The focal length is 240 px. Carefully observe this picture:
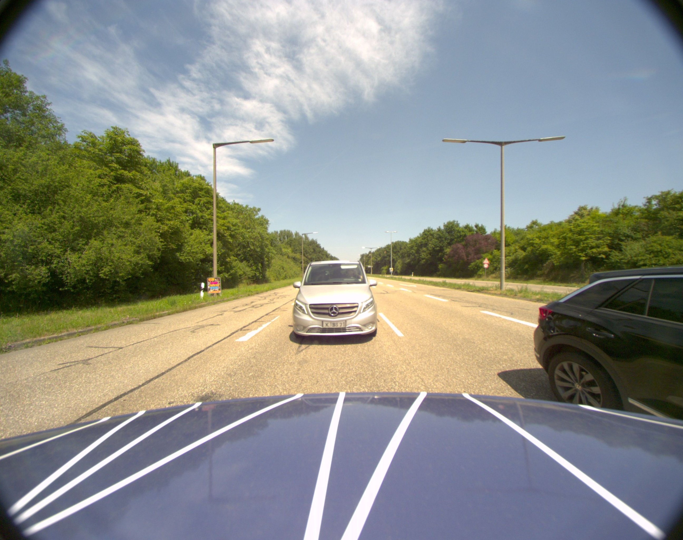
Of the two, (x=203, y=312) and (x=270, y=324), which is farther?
(x=203, y=312)

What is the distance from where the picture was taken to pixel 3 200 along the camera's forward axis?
841cm

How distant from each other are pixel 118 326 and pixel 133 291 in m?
8.92

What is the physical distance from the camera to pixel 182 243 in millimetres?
15525

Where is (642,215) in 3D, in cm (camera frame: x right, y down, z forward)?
(2908, -551, 2327)

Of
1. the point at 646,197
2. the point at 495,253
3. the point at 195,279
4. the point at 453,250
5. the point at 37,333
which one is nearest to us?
the point at 37,333

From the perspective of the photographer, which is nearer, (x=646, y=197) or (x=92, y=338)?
(x=92, y=338)

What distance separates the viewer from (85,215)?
31.0 feet

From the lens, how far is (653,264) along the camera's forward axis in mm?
18975

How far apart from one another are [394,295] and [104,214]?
1556 centimetres

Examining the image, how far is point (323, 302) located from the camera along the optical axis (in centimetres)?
502

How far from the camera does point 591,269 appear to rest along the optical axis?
2449cm

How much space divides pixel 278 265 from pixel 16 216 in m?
41.5

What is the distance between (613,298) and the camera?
7.22 ft

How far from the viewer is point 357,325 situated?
4.81m

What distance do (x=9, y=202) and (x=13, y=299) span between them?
3854 millimetres

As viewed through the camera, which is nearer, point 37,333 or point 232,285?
point 37,333

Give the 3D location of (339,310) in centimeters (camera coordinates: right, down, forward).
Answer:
(-7, 77, 486)

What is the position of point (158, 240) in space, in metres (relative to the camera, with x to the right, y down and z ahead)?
(-10.44, -1.81, 13.58)

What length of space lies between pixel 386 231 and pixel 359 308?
4154 cm

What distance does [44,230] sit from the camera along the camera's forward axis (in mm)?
8848

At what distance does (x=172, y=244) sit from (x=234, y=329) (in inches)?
421

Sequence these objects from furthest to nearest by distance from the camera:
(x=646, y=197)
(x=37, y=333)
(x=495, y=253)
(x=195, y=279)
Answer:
(x=495, y=253) > (x=646, y=197) > (x=195, y=279) > (x=37, y=333)
